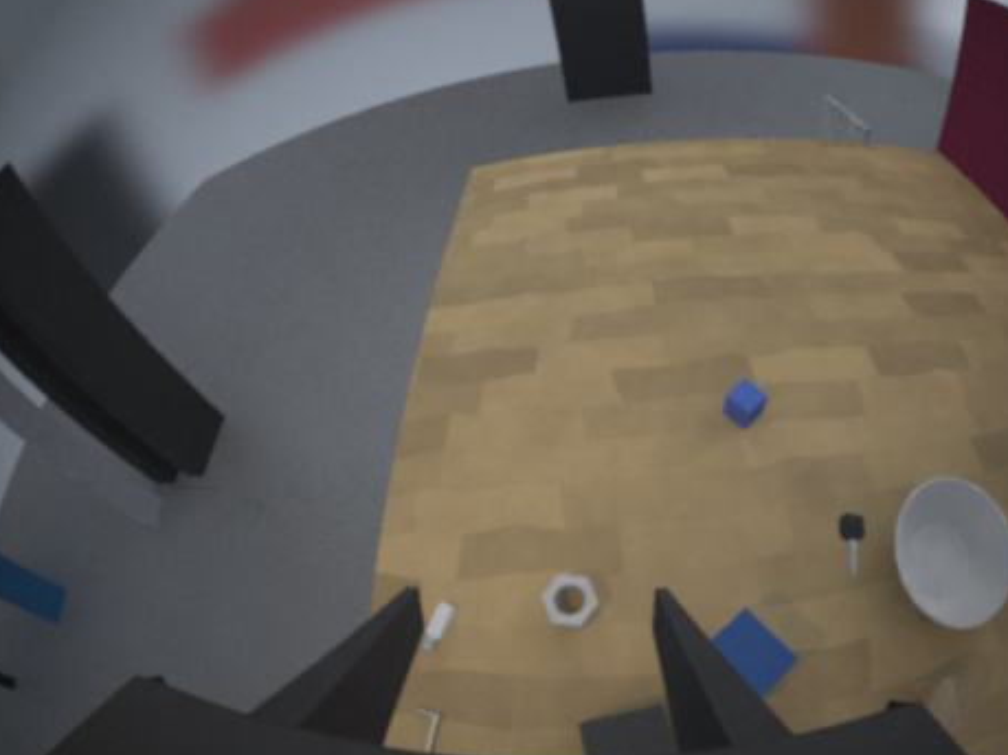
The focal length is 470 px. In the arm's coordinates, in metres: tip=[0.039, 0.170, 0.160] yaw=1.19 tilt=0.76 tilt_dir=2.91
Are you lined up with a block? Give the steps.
Block: at (626, 734)
Spot straight below the gripper: (605, 665)
Gap right in the image: about 0.017 m
Gap up in the image: about -0.051 m
Image right, in the arm's axes = (cos(yaw), sin(yaw)) = (cos(1.19), sin(1.19)) = (0.372, 0.928)
Image up, in the arm's axes = (-sin(yaw), cos(yaw)) = (-0.928, 0.372)
Move = gap right * image right + gap up * image up = 0.017 * (0.372, 0.928) + (-0.051) * (-0.928, 0.372) = (0.054, -0.003) m
New position = tip + move = (0.039, 0.170) + (0.054, -0.003) = (0.093, 0.167) m
Distance to move = sqrt(0.054^2 + (-0.003)^2) = 0.054 m
Lined up (within 0.02 m)? 0.054 >= 0.02, so no
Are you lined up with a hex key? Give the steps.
Hex key: at (433, 727)
Spot straight below the gripper: (605, 665)
Gap right in the image: about -0.135 m
Gap up in the image: about -0.055 m
Image right, in the arm's axes = (cos(yaw), sin(yaw)) = (cos(1.19), sin(1.19)) = (0.372, 0.928)
Image up, in the arm's axes = (-sin(yaw), cos(yaw)) = (-0.928, 0.372)
Move = gap right * image right + gap up * image up = -0.135 * (0.372, 0.928) + (-0.055) * (-0.928, 0.372) = (0.001, -0.146) m
New position = tip + move = (0.039, 0.170) + (0.001, -0.146) = (0.040, 0.024) m
Distance to move = sqrt(0.001^2 + (-0.146)^2) = 0.146 m
Lined up (within 0.02 m)? 0.146 >= 0.02, so no
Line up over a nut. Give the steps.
Nut: at (561, 591)
Spot straight below the gripper: (605, 665)
Gap right in the image: about -0.032 m
Gap up in the image: about 0.061 m
Image right, in the arm's axes = (cos(yaw), sin(yaw)) = (cos(1.19), sin(1.19)) = (0.372, 0.928)
Image up, in the arm's axes = (-sin(yaw), cos(yaw)) = (-0.928, 0.372)
Move = gap right * image right + gap up * image up = -0.032 * (0.372, 0.928) + 0.061 * (-0.928, 0.372) = (-0.069, -0.007) m
New position = tip + move = (0.039, 0.170) + (-0.069, -0.007) = (-0.030, 0.163) m
Distance to move = sqrt((-0.069)^2 + (-0.007)^2) = 0.069 m
Already lined up (within 0.02 m)? 0.069 >= 0.02, so no
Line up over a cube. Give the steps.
Cube: at (754, 652)
Spot straight below the gripper: (605, 665)
Gap right in the image: about 0.104 m
Gap up in the image: about -0.005 m (measured parallel to the ground, though from here the point appears above the landing spot)
Image right, in the arm's axes = (cos(yaw), sin(yaw)) = (cos(1.19), sin(1.19)) = (0.372, 0.928)
Image up, in the arm's axes = (-sin(yaw), cos(yaw)) = (-0.928, 0.372)
Move = gap right * image right + gap up * image up = 0.104 * (0.372, 0.928) + (-0.005) * (-0.928, 0.372) = (0.043, 0.095) m
New position = tip + move = (0.039, 0.170) + (0.043, 0.095) = (0.082, 0.265) m
Distance to move = sqrt(0.043^2 + 0.095^2) = 0.104 m
Already lined up (within 0.02 m)? 0.104 >= 0.02, so no
